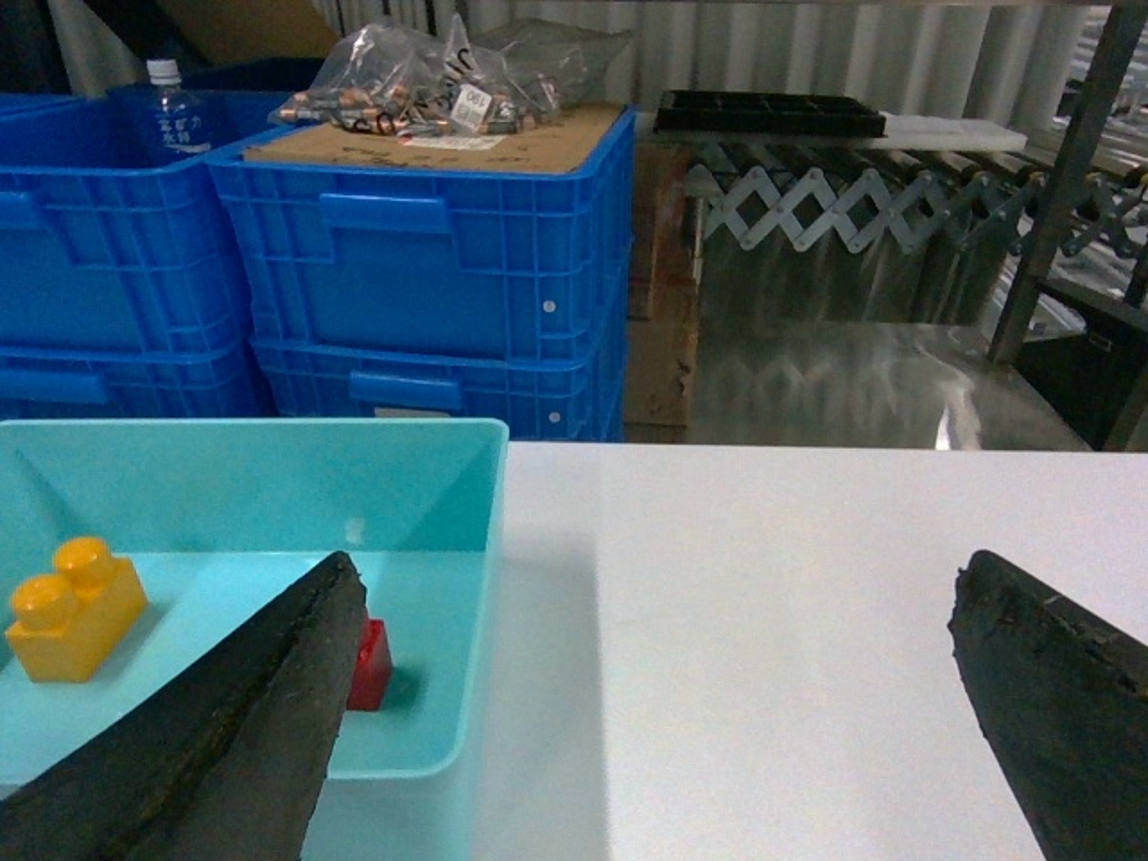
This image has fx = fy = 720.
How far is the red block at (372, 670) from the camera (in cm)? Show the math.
True size ≈ 4.3 cm
Opposite edges: (364, 709), (383, 625)
Size in the image = √((383 − 364)² + (709 − 625)²) = 86 px
Distance = focal length × true size ÷ size in the image = 720 × 4.3 ÷ 86 = 36.0 cm
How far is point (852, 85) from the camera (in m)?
1.834
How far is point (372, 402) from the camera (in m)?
0.664
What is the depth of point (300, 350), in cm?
65.1
